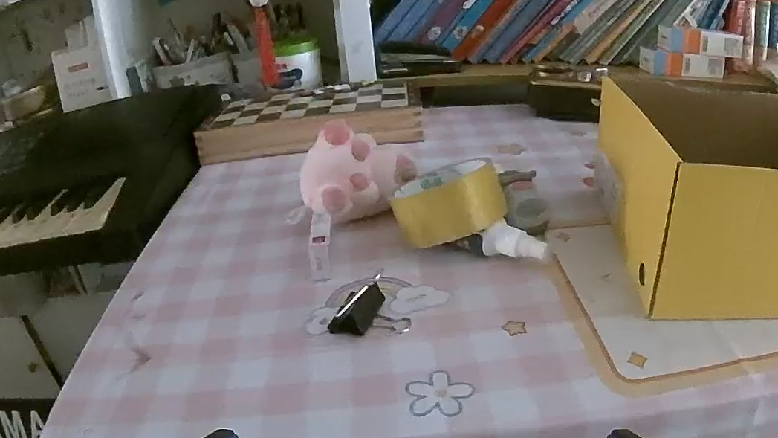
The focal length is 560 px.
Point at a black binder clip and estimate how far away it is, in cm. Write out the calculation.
Pixel: (360, 310)
Edge pixels: (342, 334), (379, 284)
Apparent size = sqrt((379 - 342)^2 + (334 - 284)^2) = 62 px
Physical size ≈ 4.4 cm
Distance from the camera = focal length * physical size / apparent size = 560 * 4.4 / 62 = 39.7 cm
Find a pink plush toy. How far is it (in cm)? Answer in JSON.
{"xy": [351, 173], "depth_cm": 45.7}
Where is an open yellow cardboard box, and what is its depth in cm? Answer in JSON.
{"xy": [760, 224], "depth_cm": 30.1}
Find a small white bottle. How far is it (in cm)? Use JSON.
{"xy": [515, 248], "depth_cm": 41.2}
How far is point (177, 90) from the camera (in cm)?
73.5
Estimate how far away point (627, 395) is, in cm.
31.1
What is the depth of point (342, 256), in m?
0.452
